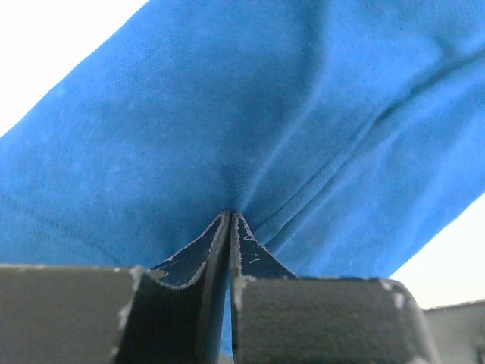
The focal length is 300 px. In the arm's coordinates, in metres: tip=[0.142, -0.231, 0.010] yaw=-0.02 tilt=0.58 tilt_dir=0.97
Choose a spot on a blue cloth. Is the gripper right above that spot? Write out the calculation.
Blue cloth: pixel (326, 120)
Going straight down, the gripper lands at: (229, 219)
Offset right in the picture ≈ 0.048 m
Offset up in the picture ≈ 0.047 m
Picture right, in the arm's axes = (cos(yaw), sin(yaw)) = (cos(-0.02), sin(-0.02)) = (1.000, -0.020)
Picture up, in the arm's axes = (-sin(yaw), cos(yaw)) = (0.020, 1.000)
Move = offset right × picture right + offset up × picture up = 0.048 × (1.000, -0.020) + 0.047 × (0.020, 1.000) = (0.049, 0.046) m
Target = tip + move = (0.142, -0.231) + (0.049, 0.046) = (0.191, -0.185) m
Distance to move = √(0.049² + 0.046²) = 0.067 m
Lined up (within 0.02 m)? 0.067 ≥ 0.02, so no
